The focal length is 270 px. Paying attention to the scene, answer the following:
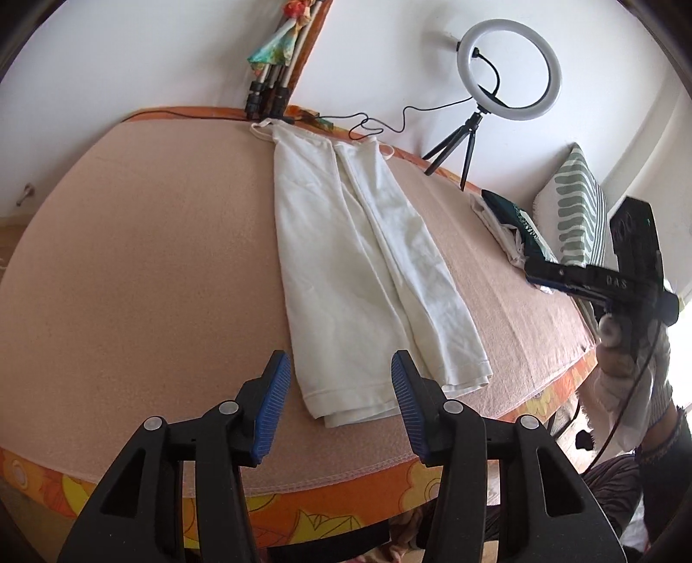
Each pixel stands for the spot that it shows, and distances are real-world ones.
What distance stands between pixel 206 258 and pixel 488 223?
52.5cm

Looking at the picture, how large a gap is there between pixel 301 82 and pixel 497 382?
0.601 metres

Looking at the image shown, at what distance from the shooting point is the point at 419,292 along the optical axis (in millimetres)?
255

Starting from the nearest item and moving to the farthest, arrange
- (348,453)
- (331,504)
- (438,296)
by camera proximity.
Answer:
(331,504) < (348,453) < (438,296)

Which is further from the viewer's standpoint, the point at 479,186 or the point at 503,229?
the point at 479,186

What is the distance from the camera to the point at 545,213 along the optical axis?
73.7 centimetres

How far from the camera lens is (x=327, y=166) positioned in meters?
0.340

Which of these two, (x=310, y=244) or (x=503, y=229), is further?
(x=503, y=229)

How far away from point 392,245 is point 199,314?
210mm

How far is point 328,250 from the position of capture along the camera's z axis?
246mm

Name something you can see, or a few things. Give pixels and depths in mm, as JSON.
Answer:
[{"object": "pink blanket", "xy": [130, 260], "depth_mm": 165}]

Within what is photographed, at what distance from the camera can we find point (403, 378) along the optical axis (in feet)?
0.281

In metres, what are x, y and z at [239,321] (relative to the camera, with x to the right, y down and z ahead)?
(-0.072, 0.025, 0.177)

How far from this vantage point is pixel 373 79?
1.432 ft

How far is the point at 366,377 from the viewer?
0.586ft

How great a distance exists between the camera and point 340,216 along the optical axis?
28.4 centimetres

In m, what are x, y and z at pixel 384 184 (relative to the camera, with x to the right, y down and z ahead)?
(0.065, -0.153, 0.375)

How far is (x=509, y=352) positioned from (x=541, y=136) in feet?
2.616
